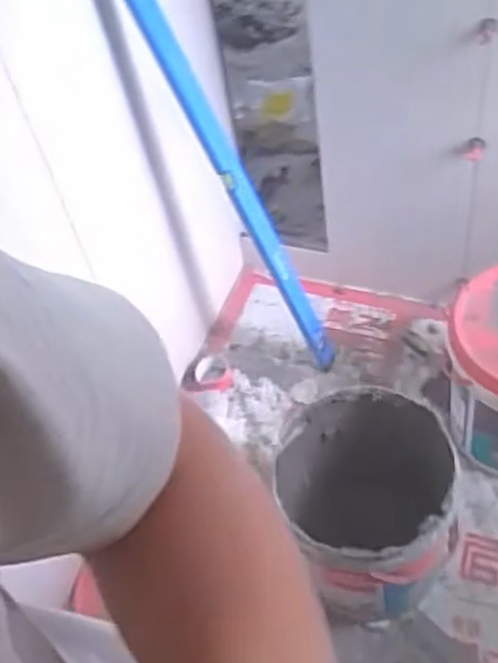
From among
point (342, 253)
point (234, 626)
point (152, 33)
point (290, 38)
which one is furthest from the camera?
point (290, 38)

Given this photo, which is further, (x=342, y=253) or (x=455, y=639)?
(x=342, y=253)

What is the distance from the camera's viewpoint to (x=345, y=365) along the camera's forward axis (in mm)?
1797

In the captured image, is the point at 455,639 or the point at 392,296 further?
the point at 392,296

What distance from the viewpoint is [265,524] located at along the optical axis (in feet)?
1.158

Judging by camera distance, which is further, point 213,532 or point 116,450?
point 213,532

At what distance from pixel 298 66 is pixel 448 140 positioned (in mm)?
1039

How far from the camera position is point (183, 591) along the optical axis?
1.155 ft

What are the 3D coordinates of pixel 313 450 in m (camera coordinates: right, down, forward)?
(0.122, 0.216, 1.419)

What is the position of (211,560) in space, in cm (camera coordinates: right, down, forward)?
(-1.5, 9.9, 34.8)

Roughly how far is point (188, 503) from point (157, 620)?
5.3 centimetres

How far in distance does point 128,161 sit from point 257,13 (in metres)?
1.501

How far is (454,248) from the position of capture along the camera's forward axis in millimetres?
1702

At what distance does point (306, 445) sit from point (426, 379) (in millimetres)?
422

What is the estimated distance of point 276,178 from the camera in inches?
88.20

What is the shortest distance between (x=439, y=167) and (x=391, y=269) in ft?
1.039

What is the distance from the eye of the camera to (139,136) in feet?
4.764

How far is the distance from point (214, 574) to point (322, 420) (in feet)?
3.546

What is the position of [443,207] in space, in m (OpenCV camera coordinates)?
(0.437, -0.278, 1.647)

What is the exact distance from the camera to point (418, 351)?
68.90 inches

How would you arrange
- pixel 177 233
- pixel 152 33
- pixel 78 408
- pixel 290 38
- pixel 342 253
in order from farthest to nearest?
1. pixel 290 38
2. pixel 342 253
3. pixel 177 233
4. pixel 152 33
5. pixel 78 408

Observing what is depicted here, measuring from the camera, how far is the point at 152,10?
1.209 metres

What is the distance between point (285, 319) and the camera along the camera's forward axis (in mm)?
1915
